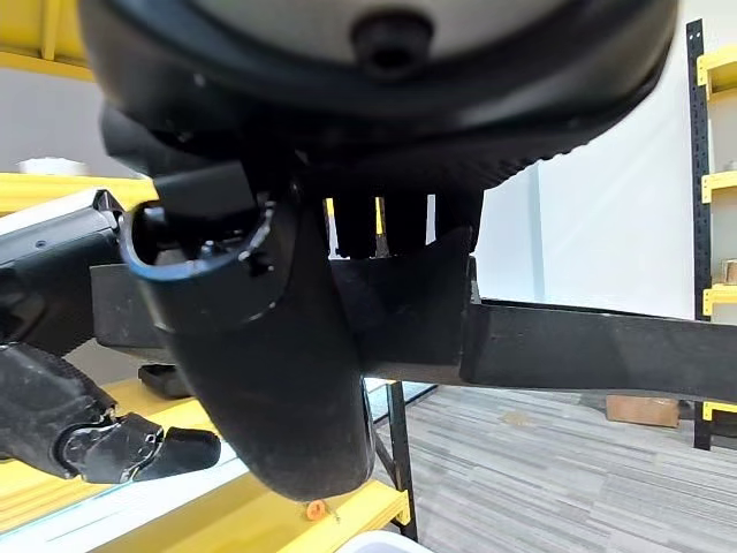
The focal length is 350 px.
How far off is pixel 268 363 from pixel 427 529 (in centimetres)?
123.9

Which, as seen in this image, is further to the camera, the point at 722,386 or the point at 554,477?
the point at 554,477

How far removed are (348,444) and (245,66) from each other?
0.087 m

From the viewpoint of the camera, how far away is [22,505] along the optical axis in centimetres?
39.0

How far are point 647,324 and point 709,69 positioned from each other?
143.8 centimetres

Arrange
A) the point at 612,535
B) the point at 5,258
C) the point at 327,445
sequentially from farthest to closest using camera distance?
the point at 612,535 → the point at 5,258 → the point at 327,445

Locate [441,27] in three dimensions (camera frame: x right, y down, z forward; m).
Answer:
(0.009, -0.032, 0.043)

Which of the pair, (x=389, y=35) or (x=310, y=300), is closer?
(x=389, y=35)

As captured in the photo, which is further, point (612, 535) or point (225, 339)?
point (612, 535)

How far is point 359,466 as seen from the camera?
101 millimetres

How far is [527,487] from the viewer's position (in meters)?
1.207

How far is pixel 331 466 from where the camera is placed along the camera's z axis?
0.307 ft

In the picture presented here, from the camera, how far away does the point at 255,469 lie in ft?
0.295

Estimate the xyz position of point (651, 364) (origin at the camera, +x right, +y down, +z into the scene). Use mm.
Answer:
(77, 21, 95)

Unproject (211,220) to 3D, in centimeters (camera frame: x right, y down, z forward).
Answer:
(-2.9, -1.2, 6.3)

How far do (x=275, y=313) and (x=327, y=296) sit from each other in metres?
0.014

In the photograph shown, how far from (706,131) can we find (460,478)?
4.493 ft

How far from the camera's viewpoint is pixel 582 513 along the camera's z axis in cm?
105.6

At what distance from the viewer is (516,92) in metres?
0.049

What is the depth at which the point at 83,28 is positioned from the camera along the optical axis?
4.6 centimetres

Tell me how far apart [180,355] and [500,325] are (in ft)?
0.257

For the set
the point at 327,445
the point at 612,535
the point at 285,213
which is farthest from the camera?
the point at 612,535

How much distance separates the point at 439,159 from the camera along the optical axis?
0.202ft
